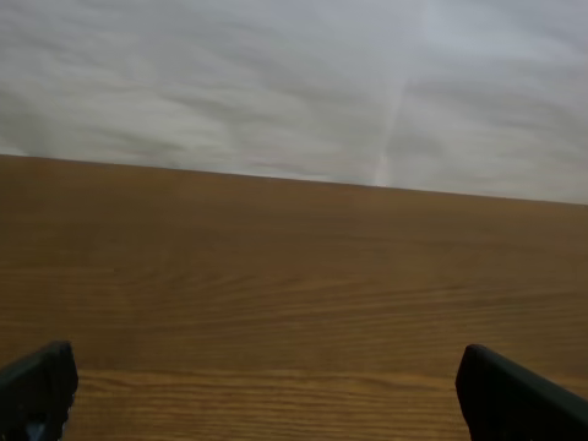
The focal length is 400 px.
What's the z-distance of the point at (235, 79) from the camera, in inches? Roughly 22.4 in.
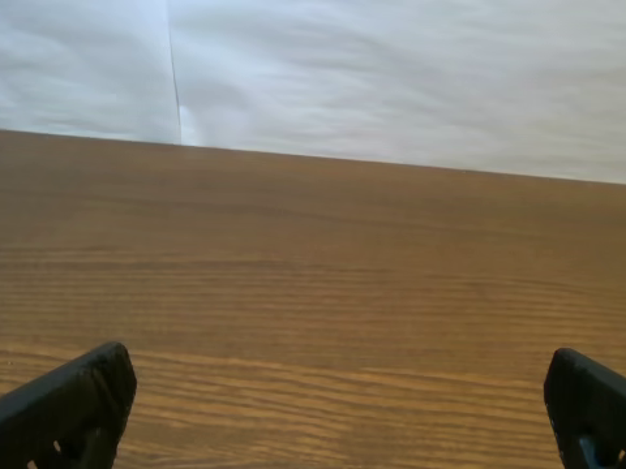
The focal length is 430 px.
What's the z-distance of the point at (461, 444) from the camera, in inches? Roughly 10.4 in.
